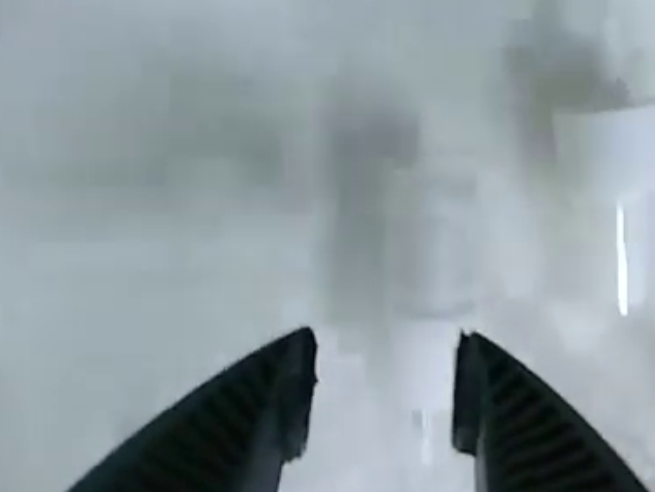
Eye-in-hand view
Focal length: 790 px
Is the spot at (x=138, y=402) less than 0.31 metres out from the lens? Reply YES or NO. YES
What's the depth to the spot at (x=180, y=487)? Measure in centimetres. 9.6 centimetres or so.
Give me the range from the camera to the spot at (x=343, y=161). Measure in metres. Roughly 0.166 metres.
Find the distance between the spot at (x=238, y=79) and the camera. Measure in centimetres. The depth is 16.0 centimetres.
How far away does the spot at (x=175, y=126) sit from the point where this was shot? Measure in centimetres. Estimated at 15.9 centimetres.
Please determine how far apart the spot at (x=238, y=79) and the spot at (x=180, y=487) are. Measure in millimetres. About 89 millimetres.
